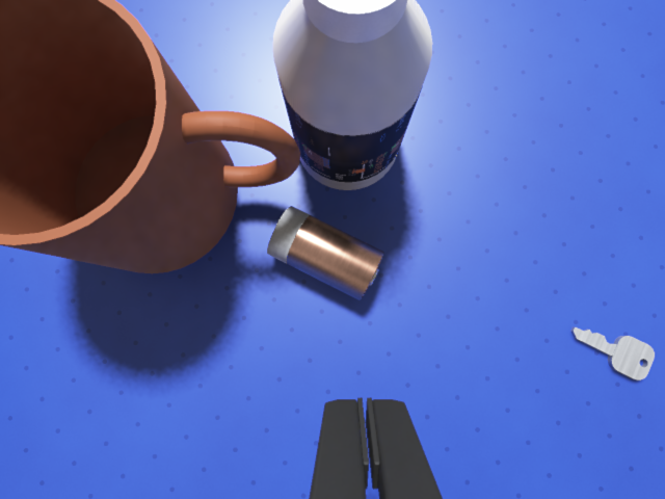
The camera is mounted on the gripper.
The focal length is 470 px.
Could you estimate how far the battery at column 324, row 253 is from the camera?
21.0cm
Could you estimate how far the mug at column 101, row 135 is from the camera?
24.1cm
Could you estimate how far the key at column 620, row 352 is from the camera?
22.4cm
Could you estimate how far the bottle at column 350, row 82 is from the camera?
14.2cm
